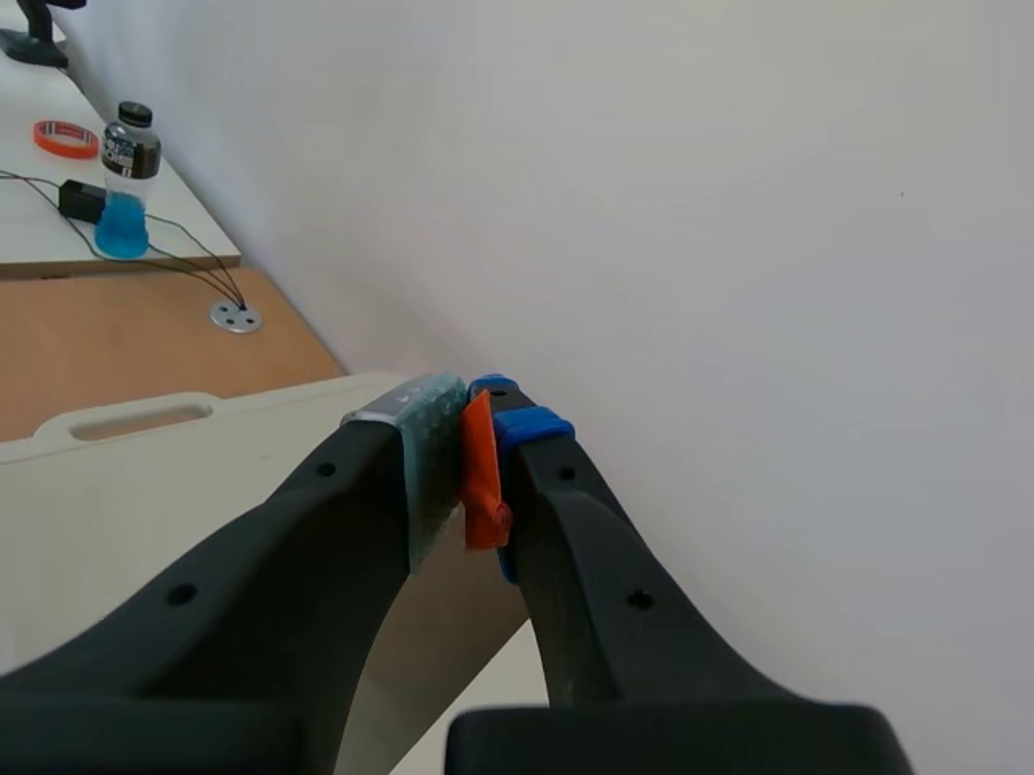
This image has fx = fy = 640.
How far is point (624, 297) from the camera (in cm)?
65.9
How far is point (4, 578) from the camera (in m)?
0.37
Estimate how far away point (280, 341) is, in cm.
96.0
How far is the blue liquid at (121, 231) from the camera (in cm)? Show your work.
Actual span ~ 9.2 cm
Opposite edges: (121, 194), (121, 259)
Apparent span = 259 - 194 = 65 px
Distance = focal length * actual span / apparent span = 640 * 9.2 / 65 = 90.6 cm
